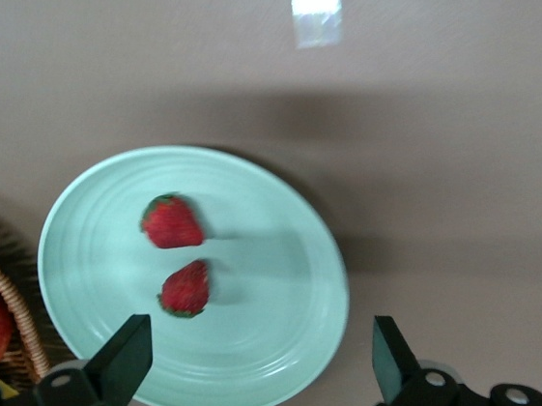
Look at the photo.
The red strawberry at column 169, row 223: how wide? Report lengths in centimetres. Just about 3.0 centimetres.
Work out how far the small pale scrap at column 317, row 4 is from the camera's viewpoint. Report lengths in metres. It's roughly 0.198 metres from the lens.
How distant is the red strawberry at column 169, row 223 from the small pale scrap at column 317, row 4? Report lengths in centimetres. They're about 14.9 centimetres apart.
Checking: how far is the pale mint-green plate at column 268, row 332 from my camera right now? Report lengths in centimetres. Estimated at 25.7 centimetres.
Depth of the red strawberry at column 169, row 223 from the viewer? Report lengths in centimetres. About 22.3 centimetres from the camera.
